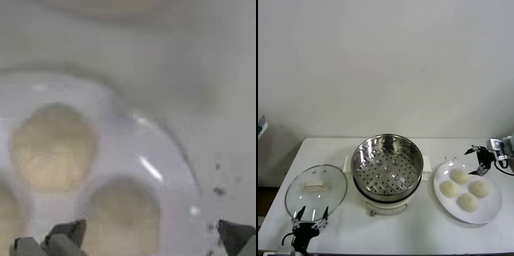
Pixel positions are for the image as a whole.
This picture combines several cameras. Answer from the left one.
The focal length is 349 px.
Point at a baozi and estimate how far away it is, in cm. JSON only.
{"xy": [124, 213], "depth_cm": 34.6}
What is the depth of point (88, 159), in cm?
34.4
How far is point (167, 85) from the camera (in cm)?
38.6
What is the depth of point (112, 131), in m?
0.353
